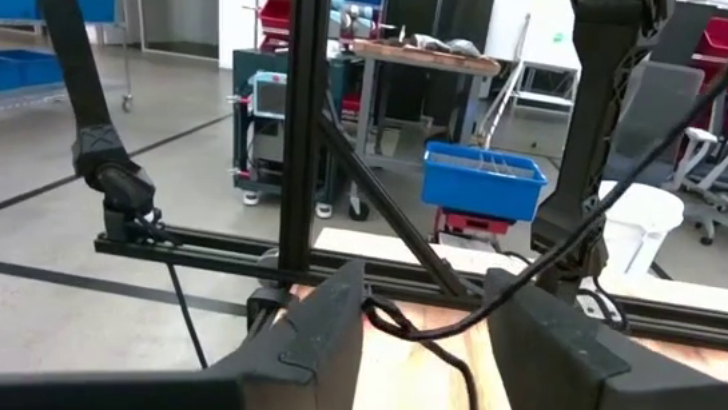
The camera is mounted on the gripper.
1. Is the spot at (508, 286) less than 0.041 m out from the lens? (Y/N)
N
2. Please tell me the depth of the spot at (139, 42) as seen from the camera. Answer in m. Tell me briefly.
Around 5.92 m.
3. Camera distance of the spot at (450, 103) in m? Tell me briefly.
Its depth is about 3.02 m.
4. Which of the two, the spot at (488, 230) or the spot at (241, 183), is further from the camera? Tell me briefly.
The spot at (241, 183), it's more distant.
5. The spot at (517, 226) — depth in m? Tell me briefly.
The depth is 2.59 m.
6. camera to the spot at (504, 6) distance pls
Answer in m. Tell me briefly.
Maybe 4.15 m.
